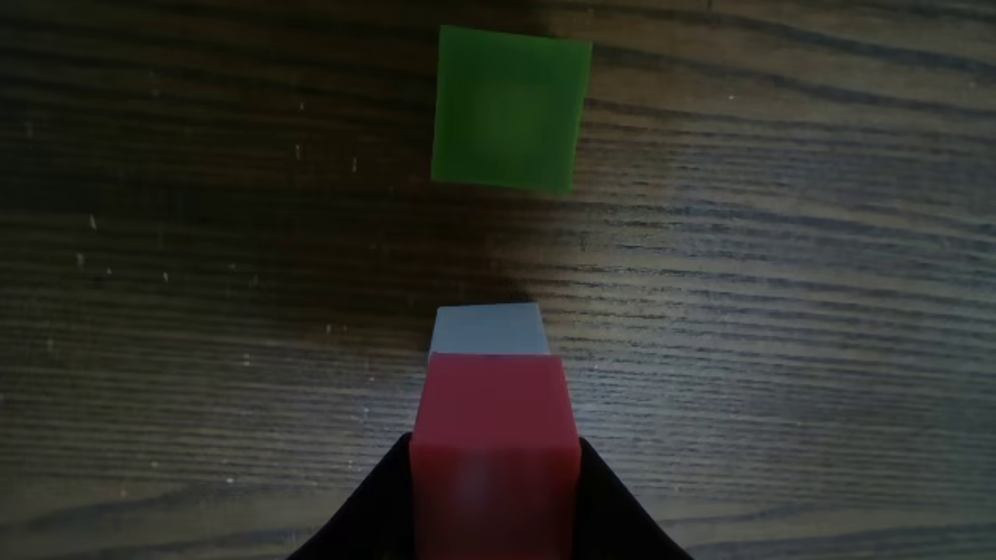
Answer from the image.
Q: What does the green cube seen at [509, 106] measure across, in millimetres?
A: 26 mm
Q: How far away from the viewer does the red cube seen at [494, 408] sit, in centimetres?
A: 8.5 cm
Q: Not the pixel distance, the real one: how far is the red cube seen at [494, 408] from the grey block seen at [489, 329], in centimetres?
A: 3.4 cm
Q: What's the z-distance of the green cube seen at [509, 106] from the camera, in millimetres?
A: 88 mm
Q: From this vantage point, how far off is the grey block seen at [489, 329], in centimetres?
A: 11.7 cm
